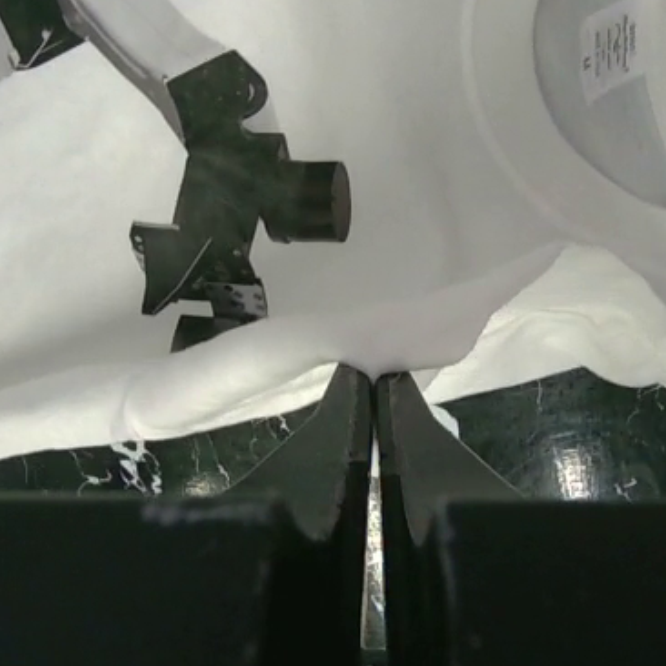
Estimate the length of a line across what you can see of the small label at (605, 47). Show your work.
True span ≈ 1.9 cm
Edge pixels: (580, 47), (635, 48)
Span in the image = √((635 − 580)² + (48 − 47)²) = 55 px
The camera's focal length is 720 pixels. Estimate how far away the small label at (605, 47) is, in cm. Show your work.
Distance from the camera = focal length × true span ÷ span in the image = 720 × 1.9 ÷ 55 = 24.9 cm
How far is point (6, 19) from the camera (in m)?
0.29
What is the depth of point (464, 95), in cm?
27.6
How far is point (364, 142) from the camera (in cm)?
29.0
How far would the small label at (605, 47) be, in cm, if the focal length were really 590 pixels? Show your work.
Distance from the camera = focal length × true span ÷ span in the image = 590 × 1.9 ÷ 55 = 20.4 cm
